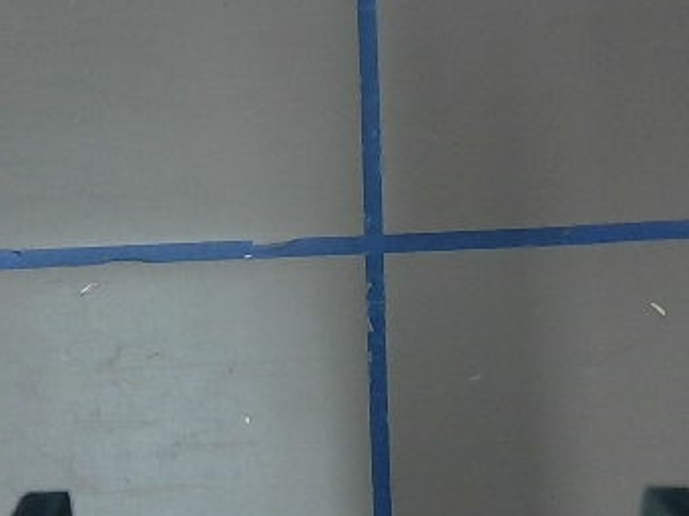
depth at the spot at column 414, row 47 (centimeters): 48.9
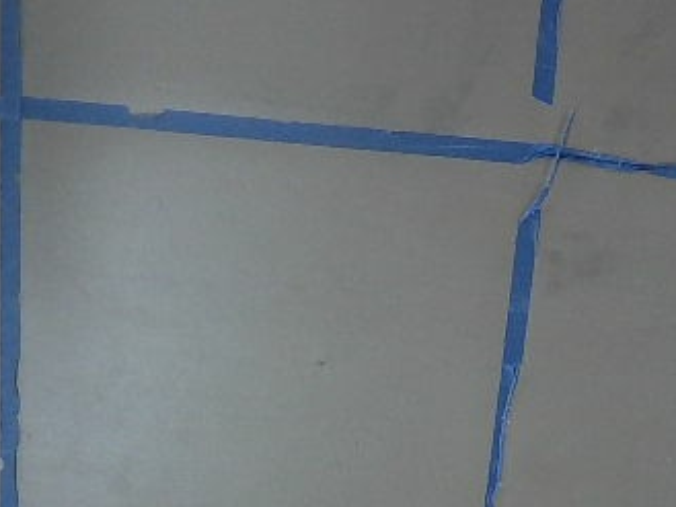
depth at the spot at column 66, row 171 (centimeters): 47.0
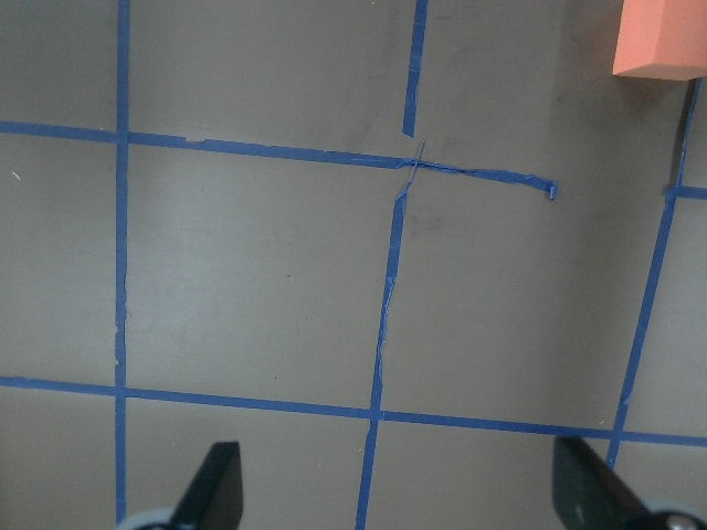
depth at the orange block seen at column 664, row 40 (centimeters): 37.2
